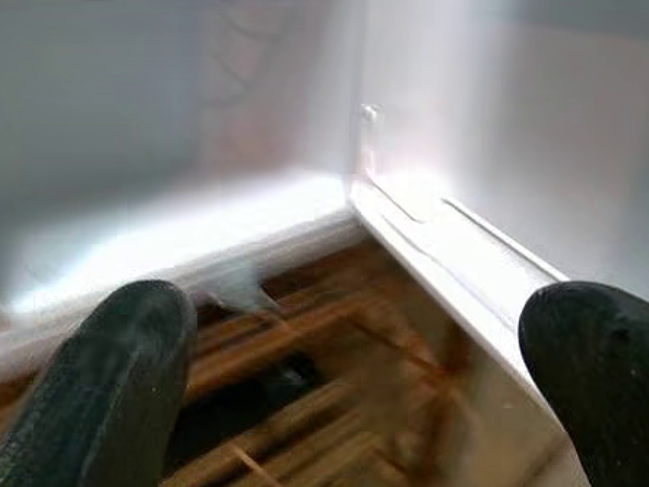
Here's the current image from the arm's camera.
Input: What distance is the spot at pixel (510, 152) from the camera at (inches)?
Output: 15.2
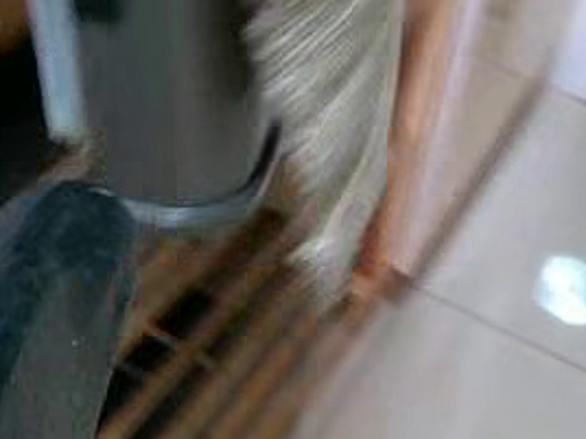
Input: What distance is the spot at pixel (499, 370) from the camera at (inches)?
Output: 36.9
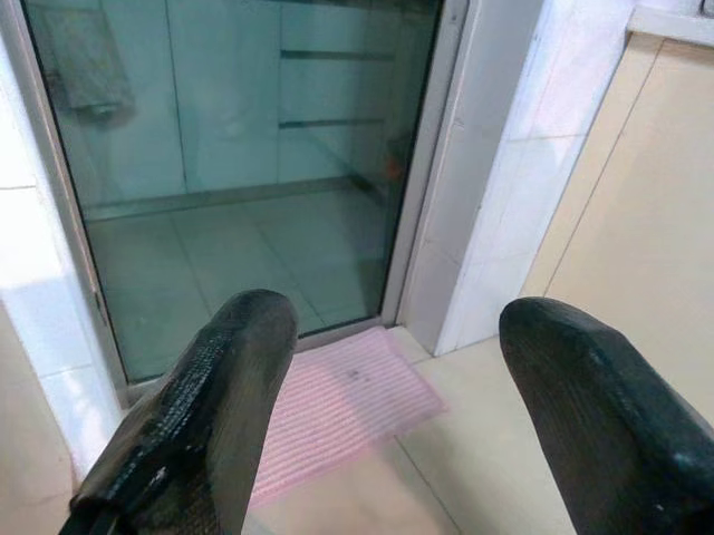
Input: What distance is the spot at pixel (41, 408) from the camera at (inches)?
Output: 22.6
